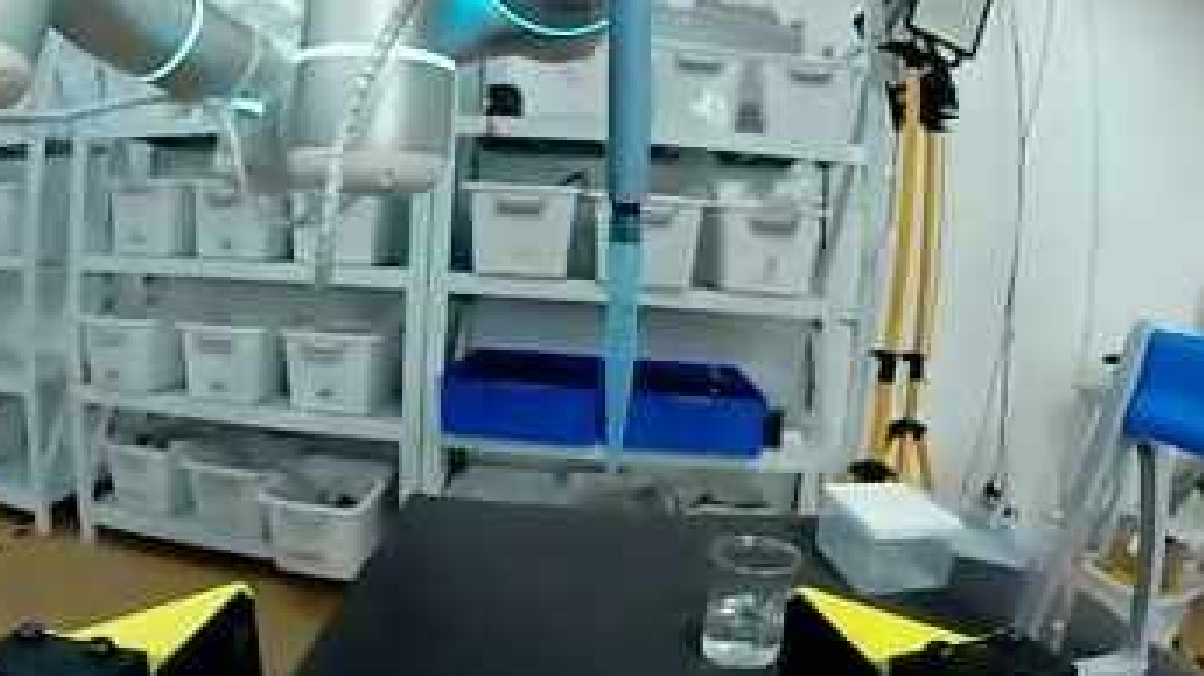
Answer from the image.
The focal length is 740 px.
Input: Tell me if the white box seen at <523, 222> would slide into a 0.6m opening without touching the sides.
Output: yes
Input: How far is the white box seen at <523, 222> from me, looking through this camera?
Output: Roughly 1.85m from the viewpoint.
